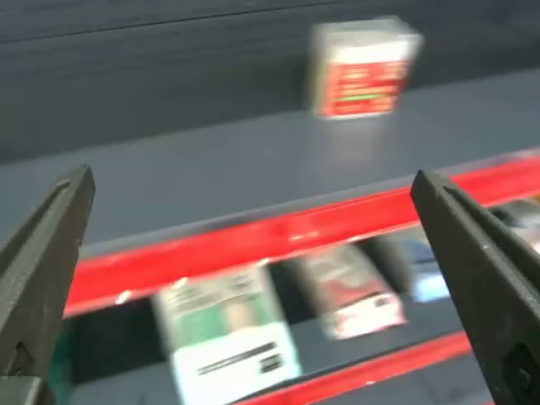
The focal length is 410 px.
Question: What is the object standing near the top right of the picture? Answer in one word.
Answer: Box

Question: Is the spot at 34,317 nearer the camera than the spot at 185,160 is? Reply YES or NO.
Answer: YES

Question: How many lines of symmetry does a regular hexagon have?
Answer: A regular hexagon has six lines of symmetry.

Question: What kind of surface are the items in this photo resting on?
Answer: They are on dark grey shelves with bright red strips along the front edges.

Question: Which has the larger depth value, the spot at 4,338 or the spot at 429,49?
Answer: The spot at 429,49

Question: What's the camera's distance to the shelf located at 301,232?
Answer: 36.8 centimeters

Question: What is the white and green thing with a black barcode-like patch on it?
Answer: It looks like a package of some product, though it is too blurry to read.

